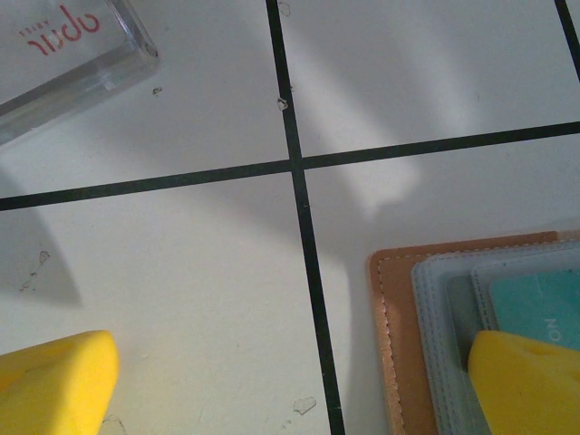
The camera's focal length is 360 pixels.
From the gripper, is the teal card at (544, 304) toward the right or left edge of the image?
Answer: right
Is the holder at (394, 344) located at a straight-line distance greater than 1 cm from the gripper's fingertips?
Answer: yes
